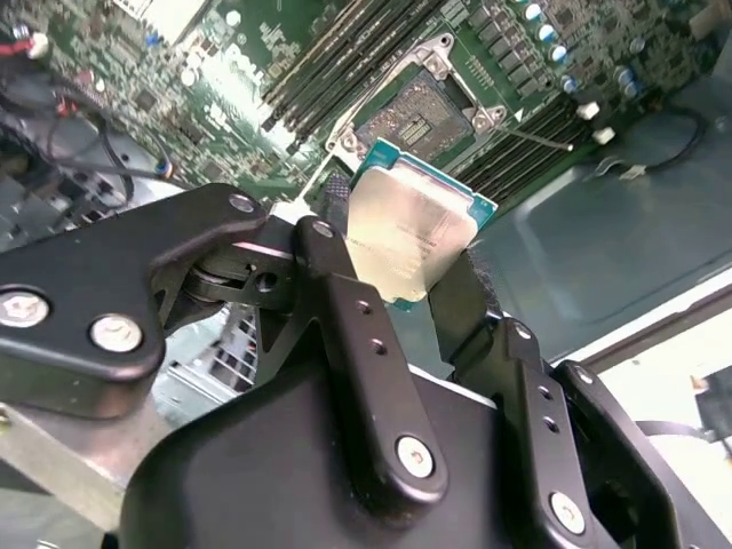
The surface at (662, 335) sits 0.19 meters from the camera.
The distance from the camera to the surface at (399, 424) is 0.06 meters.
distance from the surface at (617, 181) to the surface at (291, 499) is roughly 0.28 meters
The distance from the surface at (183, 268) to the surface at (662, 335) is 0.19 meters.
